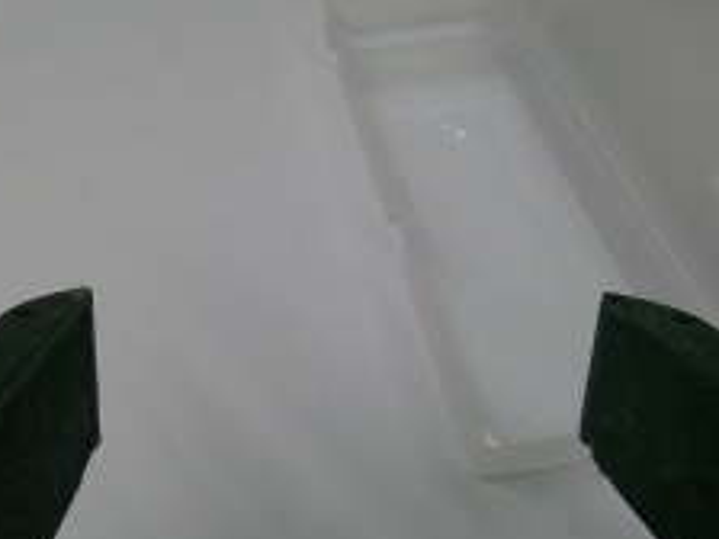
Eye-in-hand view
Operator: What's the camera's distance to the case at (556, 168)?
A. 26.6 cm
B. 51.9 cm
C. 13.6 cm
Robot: A. 26.6 cm
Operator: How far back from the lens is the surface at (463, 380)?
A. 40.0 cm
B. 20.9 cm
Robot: B. 20.9 cm
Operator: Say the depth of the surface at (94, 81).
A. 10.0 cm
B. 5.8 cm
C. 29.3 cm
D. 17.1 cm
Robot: C. 29.3 cm
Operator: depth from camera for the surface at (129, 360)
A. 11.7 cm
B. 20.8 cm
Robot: B. 20.8 cm
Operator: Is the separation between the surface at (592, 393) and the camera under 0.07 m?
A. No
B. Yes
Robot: A. No
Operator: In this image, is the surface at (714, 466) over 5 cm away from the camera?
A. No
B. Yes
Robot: B. Yes
